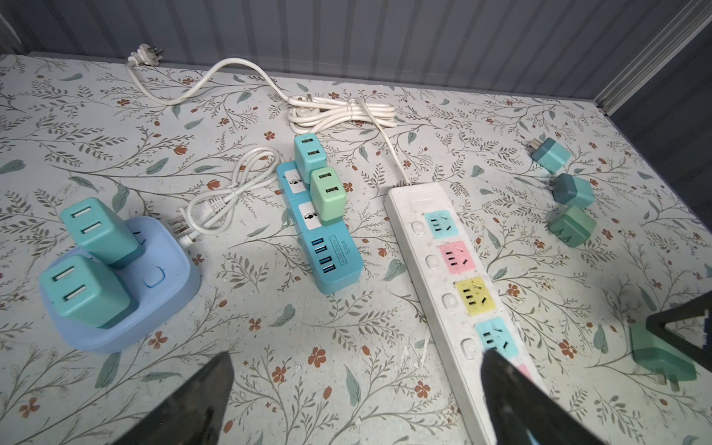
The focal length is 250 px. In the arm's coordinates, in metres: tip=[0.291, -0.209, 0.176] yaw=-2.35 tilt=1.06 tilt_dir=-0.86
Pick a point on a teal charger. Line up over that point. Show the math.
Teal charger: at (87, 294)
Where the gripper would land: (327, 387)
Error right in the picture ≈ -0.172 m
Error up in the picture ≈ 0.048 m
Picture right, in the arm's axes = (cos(yaw), sin(yaw)) = (cos(-2.35), sin(-2.35)) = (-0.703, -0.711)
Picture up, in the arm's axes = (-sin(yaw), cos(yaw)) = (0.711, -0.703)
Move = error right × picture right + error up × picture up = -0.172 × (-0.703, -0.711) + 0.048 × (0.711, -0.703) = (0.155, 0.089) m
New position = tip + move = (0.291, -0.209) + (0.155, 0.089) = (0.446, -0.120) m
Distance to move = √(0.155² + 0.089²) = 0.179 m
Already lined up (within 0.02 m)? 0.179 ≥ 0.02, so no
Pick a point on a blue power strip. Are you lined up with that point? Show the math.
Blue power strip: at (335, 258)
Where the gripper would land: (327, 387)
Error right in the picture ≈ -0.001 m
Error up in the picture ≈ 0.106 m
Picture right, in the arm's axes = (cos(yaw), sin(yaw)) = (cos(-2.35), sin(-2.35)) = (-0.703, -0.711)
Picture up, in the arm's axes = (-sin(yaw), cos(yaw)) = (0.711, -0.703)
Move = error right × picture right + error up × picture up = -0.001 × (-0.703, -0.711) + 0.106 × (0.711, -0.703) = (0.076, -0.074) m
New position = tip + move = (0.291, -0.209) + (0.076, -0.074) = (0.367, -0.283) m
Distance to move = √(0.076² + (-0.074)²) = 0.106 m
Lined up (within 0.02 m)? 0.106 ≥ 0.02, so no
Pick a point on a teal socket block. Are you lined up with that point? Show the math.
Teal socket block: at (100, 232)
Where the gripper would land: (327, 387)
Error right in the picture ≈ -0.185 m
Error up in the picture ≈ 0.092 m
Picture right, in the arm's axes = (cos(yaw), sin(yaw)) = (cos(-2.35), sin(-2.35)) = (-0.703, -0.711)
Picture up, in the arm's axes = (-sin(yaw), cos(yaw)) = (0.711, -0.703)
Move = error right × picture right + error up × picture up = -0.185 × (-0.703, -0.711) + 0.092 × (0.711, -0.703) = (0.195, 0.067) m
New position = tip + move = (0.291, -0.209) + (0.195, 0.067) = (0.486, -0.142) m
Distance to move = √(0.195² + 0.067²) = 0.206 m
Lined up (within 0.02 m)? 0.206 ≥ 0.02, so no
